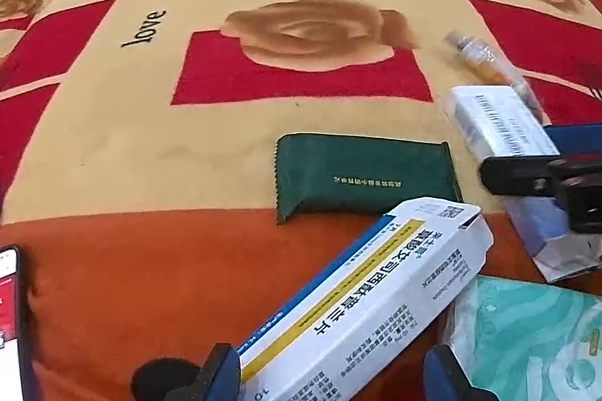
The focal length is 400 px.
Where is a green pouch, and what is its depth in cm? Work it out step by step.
Location: (353, 174)
Endpoints: (276, 179), (452, 163)
Size in the image = √((452 - 276)² + (179 - 163)²) = 177 px
Real size ≈ 8.9 cm
Distance from the camera = focal length × real size / size in the image = 400 × 8.9 / 177 = 20.1 cm
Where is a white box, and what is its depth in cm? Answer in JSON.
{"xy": [378, 294], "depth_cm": 13.0}
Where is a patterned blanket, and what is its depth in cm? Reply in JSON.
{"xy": [127, 74], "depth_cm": 23.4}
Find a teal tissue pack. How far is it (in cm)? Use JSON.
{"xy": [545, 348], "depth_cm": 13.5}
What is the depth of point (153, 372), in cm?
15.1
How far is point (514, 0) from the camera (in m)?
0.328
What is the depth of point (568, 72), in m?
0.271
